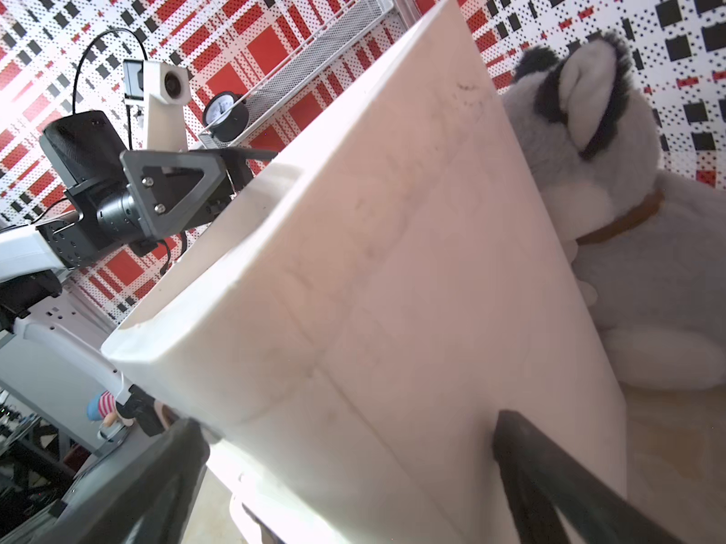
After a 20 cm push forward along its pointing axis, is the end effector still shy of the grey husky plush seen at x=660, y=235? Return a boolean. False
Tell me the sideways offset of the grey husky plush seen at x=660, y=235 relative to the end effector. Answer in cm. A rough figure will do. 20 cm right
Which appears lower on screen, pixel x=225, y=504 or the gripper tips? Pixel x=225, y=504
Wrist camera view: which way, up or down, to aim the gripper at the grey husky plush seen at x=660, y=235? Up
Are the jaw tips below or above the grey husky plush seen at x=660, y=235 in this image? Below
